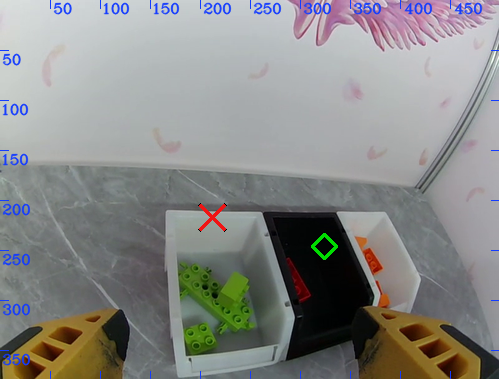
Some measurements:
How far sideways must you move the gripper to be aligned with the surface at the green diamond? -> Right: 12.4 cm.
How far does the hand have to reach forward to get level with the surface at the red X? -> Approximately 20.6 cm.
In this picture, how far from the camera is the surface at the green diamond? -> Approximately 37.7 cm.
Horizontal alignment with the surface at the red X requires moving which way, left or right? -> Left.
